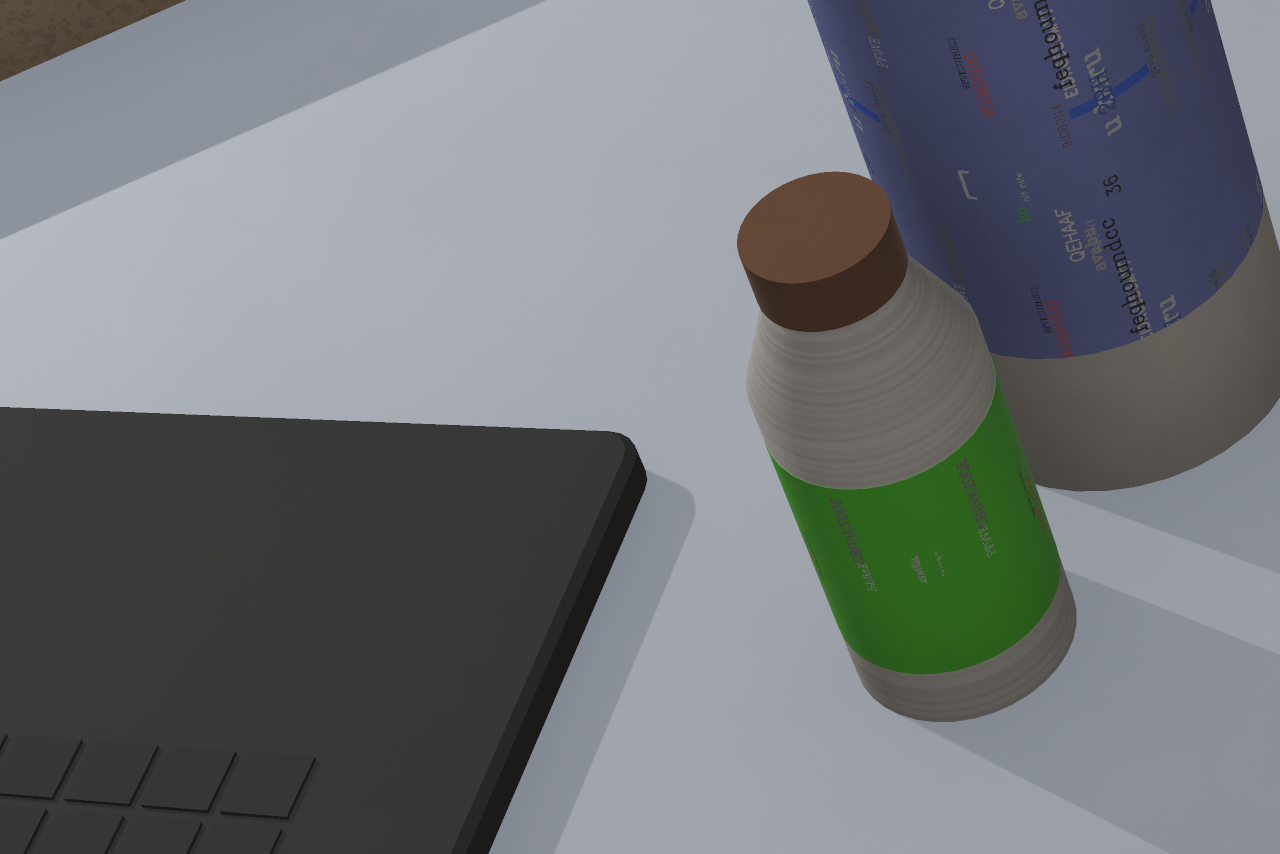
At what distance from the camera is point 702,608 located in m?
0.967

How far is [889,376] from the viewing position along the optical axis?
2.837 ft

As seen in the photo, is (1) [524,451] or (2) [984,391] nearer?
(2) [984,391]

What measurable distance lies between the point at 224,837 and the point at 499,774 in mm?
59

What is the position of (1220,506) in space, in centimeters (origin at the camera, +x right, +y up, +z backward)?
(12.0, -1.6, -94.4)

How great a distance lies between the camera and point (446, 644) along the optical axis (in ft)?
3.167

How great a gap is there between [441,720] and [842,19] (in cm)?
17.4

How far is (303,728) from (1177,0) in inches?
9.40

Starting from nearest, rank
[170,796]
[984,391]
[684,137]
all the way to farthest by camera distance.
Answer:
[984,391] < [170,796] < [684,137]

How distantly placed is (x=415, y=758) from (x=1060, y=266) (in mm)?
168

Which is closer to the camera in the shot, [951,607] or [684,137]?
[951,607]

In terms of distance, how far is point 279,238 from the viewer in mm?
1096

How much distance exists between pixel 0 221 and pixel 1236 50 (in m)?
0.310

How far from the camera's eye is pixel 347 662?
0.970 m

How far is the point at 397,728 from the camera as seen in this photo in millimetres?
952

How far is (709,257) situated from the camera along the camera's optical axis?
3.428 ft

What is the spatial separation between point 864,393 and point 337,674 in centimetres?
16.0

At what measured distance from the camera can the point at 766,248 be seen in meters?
0.861

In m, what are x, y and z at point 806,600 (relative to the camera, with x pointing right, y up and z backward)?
(0.035, -0.036, -0.960)

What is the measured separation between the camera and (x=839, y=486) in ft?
2.883

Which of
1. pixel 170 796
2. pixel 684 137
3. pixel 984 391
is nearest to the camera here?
pixel 984 391

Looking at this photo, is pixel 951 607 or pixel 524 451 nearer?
pixel 951 607

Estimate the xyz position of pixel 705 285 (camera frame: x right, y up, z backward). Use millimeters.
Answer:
(15, 32, -1039)
